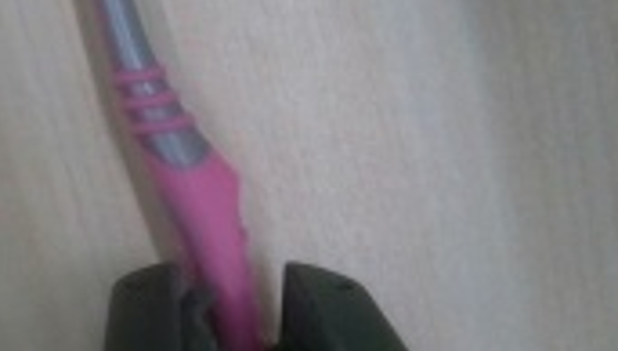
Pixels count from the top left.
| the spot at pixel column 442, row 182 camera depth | 0.122 metres |
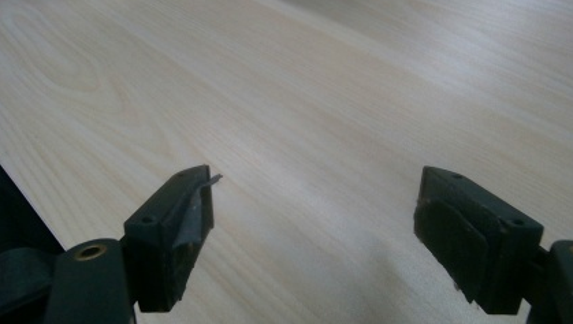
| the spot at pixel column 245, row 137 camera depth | 0.163 metres |
